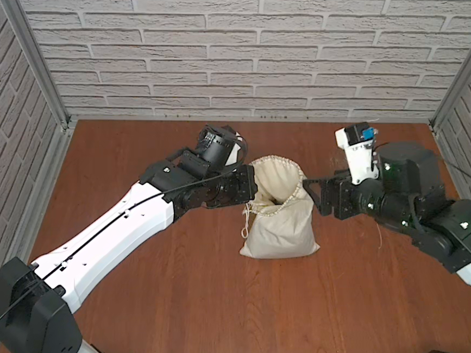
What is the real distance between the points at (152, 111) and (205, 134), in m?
0.697
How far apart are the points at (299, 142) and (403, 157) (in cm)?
68.1
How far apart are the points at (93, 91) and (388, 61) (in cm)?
86.7
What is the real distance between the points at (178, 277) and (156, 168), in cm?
43.3
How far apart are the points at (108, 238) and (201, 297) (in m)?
0.460
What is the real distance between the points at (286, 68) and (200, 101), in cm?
28.3
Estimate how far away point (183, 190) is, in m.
0.544
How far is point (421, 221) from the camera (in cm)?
50.9
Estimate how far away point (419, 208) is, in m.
0.503
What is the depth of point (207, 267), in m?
0.930
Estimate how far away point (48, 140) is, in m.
1.198
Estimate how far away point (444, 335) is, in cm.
83.7
